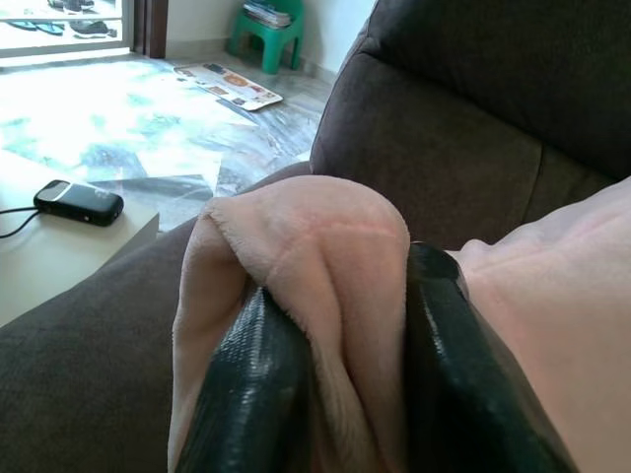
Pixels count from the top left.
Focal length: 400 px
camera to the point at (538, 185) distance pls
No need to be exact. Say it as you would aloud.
Four hundred fifty-five millimetres.
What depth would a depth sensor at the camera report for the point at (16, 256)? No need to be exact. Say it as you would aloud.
Five hundred sixty-four millimetres.
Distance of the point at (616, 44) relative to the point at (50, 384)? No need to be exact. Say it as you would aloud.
Five hundred forty-nine millimetres.
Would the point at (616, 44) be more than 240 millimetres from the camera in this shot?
Yes.
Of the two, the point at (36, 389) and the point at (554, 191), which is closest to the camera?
The point at (36, 389).
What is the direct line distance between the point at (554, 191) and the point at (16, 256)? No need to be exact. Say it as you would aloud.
Seven hundred twelve millimetres.
